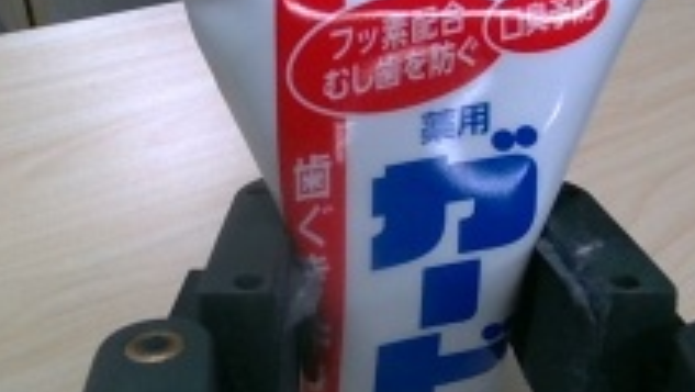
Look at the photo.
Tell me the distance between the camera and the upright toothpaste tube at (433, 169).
approx. 79 millimetres
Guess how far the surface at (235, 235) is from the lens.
approx. 85 millimetres
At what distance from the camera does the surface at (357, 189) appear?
approx. 79 millimetres
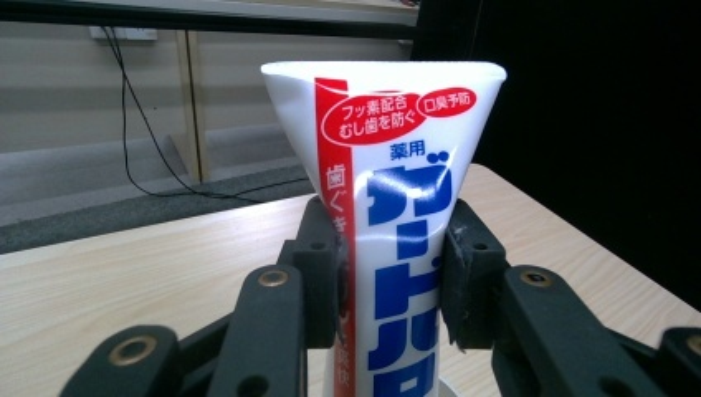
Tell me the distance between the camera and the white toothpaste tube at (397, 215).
approx. 82 millimetres
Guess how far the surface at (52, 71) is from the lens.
approx. 1027 millimetres
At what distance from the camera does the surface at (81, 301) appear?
approx. 299 millimetres
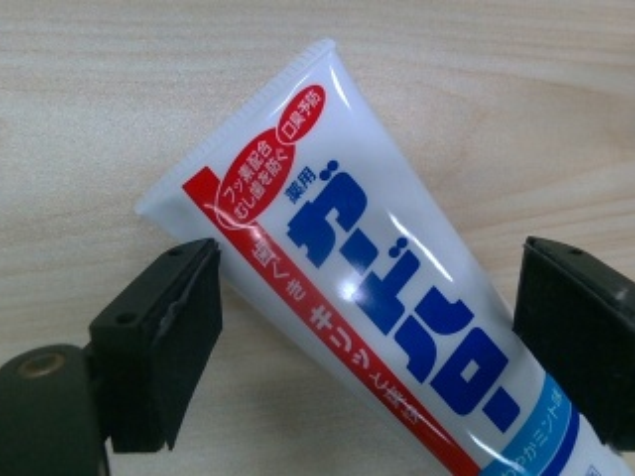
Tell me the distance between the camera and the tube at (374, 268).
approx. 83 millimetres
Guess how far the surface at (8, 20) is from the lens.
approx. 98 millimetres
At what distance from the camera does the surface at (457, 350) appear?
approx. 86 millimetres
